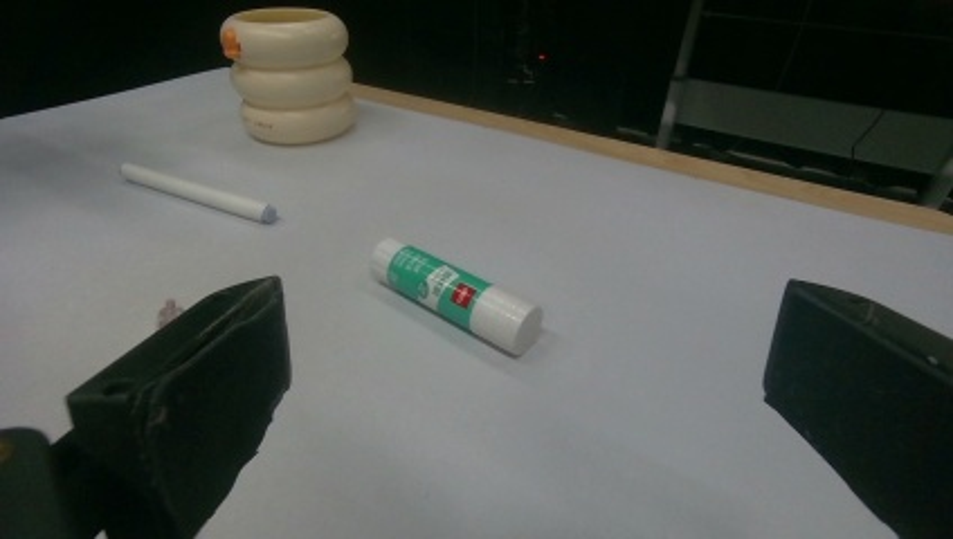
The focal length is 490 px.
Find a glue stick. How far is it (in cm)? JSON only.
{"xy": [470, 302], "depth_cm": 23.2}
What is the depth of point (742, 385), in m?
0.221
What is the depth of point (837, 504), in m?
0.176
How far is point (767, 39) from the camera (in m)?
1.502
